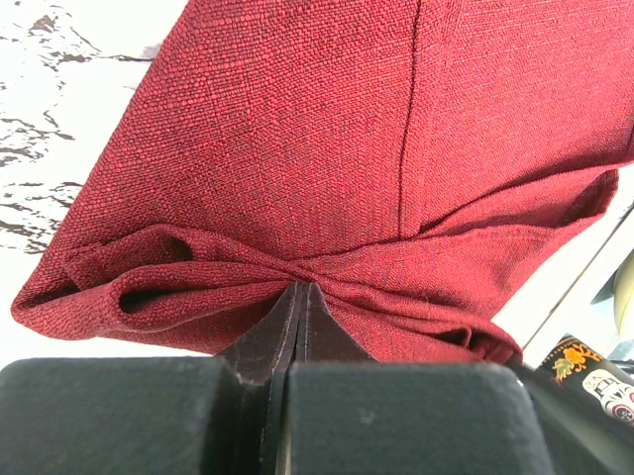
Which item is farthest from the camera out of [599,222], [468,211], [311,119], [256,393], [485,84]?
[599,222]

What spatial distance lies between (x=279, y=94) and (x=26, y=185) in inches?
2.67

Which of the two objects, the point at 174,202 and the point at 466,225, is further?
the point at 466,225

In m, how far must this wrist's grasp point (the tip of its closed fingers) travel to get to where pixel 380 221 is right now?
0.04

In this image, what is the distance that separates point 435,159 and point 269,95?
0.253ft

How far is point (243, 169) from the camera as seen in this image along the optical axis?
4.52 inches

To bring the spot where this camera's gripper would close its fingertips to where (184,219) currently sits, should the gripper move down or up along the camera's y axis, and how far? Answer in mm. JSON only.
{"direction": "up", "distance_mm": 26}

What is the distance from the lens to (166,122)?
0.10m

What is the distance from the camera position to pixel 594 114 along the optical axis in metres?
0.20

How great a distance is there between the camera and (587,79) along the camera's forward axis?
180mm

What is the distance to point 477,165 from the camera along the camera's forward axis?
0.17m

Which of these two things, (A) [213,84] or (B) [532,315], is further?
(B) [532,315]

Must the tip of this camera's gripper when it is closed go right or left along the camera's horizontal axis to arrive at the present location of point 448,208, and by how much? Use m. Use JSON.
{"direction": "right", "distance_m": 0.065}

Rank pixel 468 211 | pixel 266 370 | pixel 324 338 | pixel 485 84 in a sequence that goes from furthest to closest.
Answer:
1. pixel 468 211
2. pixel 485 84
3. pixel 324 338
4. pixel 266 370

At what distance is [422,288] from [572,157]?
11.2cm

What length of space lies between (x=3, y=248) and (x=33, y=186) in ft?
0.06

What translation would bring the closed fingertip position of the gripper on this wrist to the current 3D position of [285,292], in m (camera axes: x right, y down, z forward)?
(-0.005, -0.002, -0.018)

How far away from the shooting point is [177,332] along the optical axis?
0.419 ft

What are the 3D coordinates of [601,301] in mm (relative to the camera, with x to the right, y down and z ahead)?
(243, 51, 330)

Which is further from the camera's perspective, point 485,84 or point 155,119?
point 485,84

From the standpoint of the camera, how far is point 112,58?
3.48 inches

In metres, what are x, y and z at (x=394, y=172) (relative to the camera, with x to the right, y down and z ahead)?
(0.028, -0.026, 0.146)

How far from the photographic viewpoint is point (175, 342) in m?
0.13

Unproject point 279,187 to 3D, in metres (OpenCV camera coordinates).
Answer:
(-0.013, -0.018, 0.125)

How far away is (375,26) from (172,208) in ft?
0.26

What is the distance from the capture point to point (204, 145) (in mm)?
106

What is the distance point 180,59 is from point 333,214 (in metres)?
0.07
